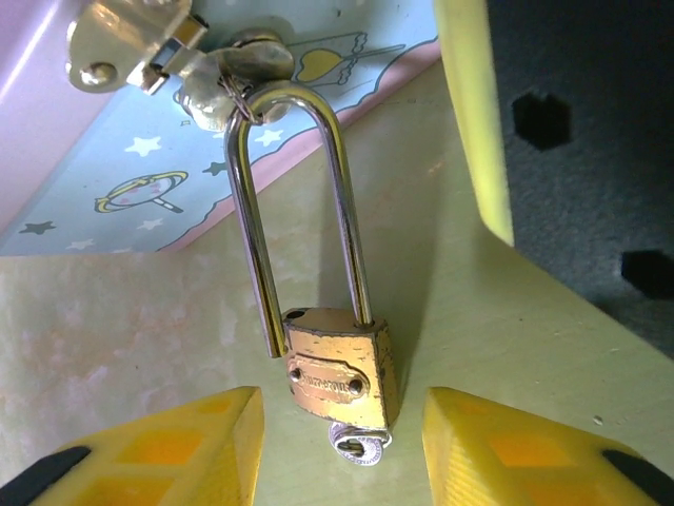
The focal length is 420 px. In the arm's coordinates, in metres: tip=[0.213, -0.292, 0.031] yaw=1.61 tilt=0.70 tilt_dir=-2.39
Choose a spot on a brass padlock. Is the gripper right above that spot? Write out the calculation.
Brass padlock: pixel (339, 374)
Spot straight below the gripper: (341, 382)
Error right in the image ≈ 0.000 m
Error up in the image ≈ 0.002 m
Image right, in the arm's axes = (cos(yaw), sin(yaw)) = (cos(1.61), sin(1.61)) = (-0.039, 0.999)
Image up, in the arm's axes = (-sin(yaw), cos(yaw)) = (-0.999, -0.039)
Move = error right × image right + error up × image up = 0.000 × (-0.039, 0.999) + 0.002 × (-0.999, -0.039) = (-0.002, 0.000) m
New position = tip + move = (0.213, -0.292) + (-0.002, 0.000) = (0.211, -0.292) m
Length of the move = √((-0.002)² + 0.000²) = 0.002 m
Lined up (within 0.02 m)? 0.002 < 0.02, so yes
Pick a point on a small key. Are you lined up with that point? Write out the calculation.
Small key: pixel (358, 446)
Spot straight below the gripper: (341, 382)
Error right in the image ≈ -0.002 m
Error up in the image ≈ -0.020 m
Image right, in the arm's axes = (cos(yaw), sin(yaw)) = (cos(1.61), sin(1.61)) = (-0.039, 0.999)
Image up, in the arm's axes = (-sin(yaw), cos(yaw)) = (-0.999, -0.039)
Move = error right × image right + error up × image up = -0.002 × (-0.039, 0.999) + (-0.020) × (-0.999, -0.039) = (0.020, -0.001) m
New position = tip + move = (0.213, -0.292) + (0.020, -0.001) = (0.233, -0.293) m
Length of the move = √(0.020² + (-0.001)²) = 0.02002 m
Lined up (within 0.02 m)? 0.02002 ≥ 0.02, so no
